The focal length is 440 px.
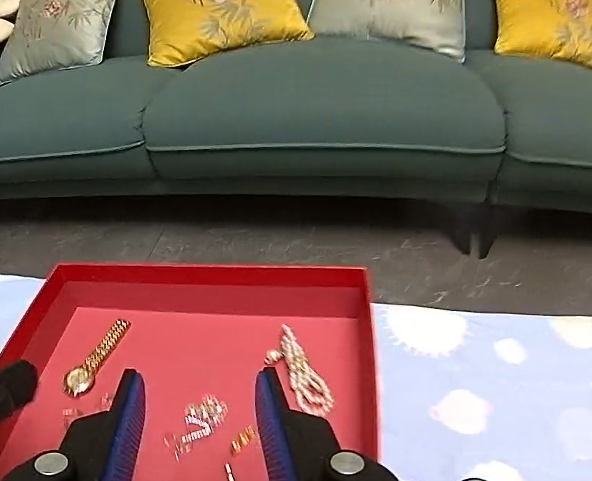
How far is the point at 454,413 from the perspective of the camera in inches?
10.21

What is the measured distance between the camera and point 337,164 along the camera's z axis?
0.798 m

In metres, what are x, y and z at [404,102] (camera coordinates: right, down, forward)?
(0.208, -0.250, 0.772)

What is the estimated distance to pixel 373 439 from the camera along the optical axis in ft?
0.671

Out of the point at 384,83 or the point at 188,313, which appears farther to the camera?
the point at 384,83

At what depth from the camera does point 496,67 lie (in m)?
0.885

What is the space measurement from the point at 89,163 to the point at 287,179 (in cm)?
41.0

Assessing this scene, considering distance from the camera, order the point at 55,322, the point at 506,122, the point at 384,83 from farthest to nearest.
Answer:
the point at 384,83 > the point at 506,122 > the point at 55,322

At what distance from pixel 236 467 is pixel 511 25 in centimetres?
118.5

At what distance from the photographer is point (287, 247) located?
1.026 metres

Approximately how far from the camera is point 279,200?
3.895ft

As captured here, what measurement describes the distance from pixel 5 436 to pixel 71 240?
3.144ft

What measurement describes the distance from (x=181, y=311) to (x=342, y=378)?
136 mm

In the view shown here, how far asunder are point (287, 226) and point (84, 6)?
0.858 m

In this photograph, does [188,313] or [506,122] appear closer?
[188,313]

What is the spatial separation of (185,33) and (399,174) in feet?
2.107

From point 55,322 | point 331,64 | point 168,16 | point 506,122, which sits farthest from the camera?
point 168,16

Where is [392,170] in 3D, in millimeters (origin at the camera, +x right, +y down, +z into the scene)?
(181, -128, 797)

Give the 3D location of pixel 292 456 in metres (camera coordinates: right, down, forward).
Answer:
(0.001, 0.045, 0.085)

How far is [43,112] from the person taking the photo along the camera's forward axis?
33.68 inches

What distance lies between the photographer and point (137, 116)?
0.822 meters

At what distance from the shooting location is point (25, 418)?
247 millimetres

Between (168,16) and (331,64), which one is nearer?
(331,64)
